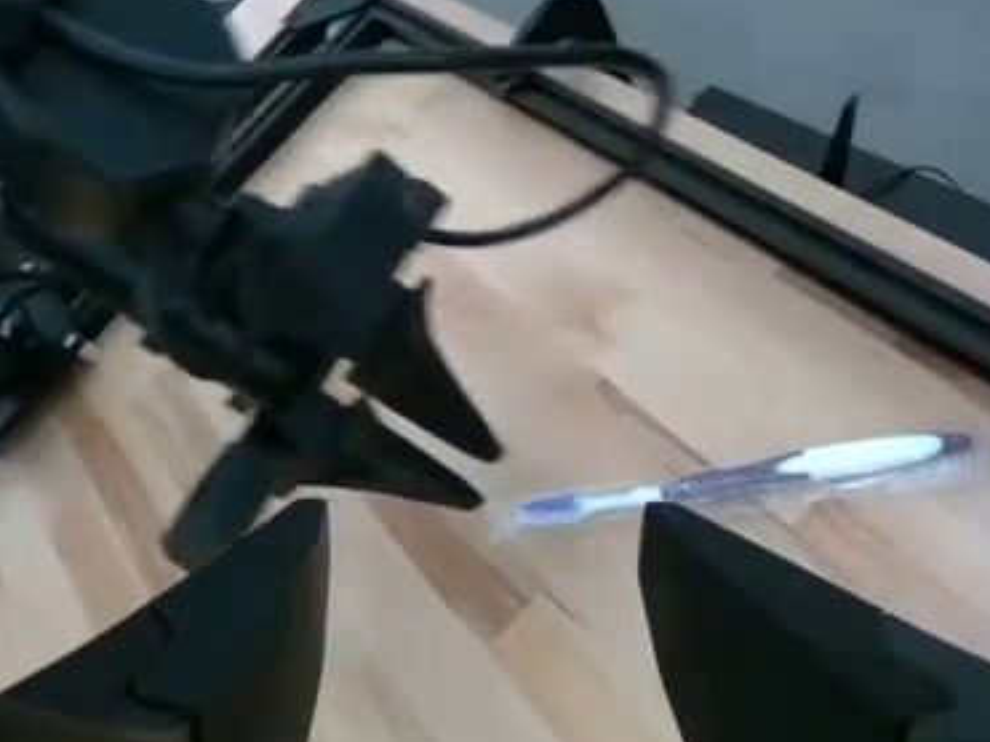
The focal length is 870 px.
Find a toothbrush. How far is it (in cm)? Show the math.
Pixel: (849, 463)
Edge pixels: (519, 510), (971, 445)
Size in the image = sqrt((971 - 519)^2 + (510 - 445)^2) = 457 px
Actual size: about 18.8 cm
Depth = focal length * actual size / size in the image = 870 * 18.8 / 457 = 35.8 cm
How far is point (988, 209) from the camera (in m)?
0.706
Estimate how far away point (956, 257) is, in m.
0.361
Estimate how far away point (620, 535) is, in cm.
38.8
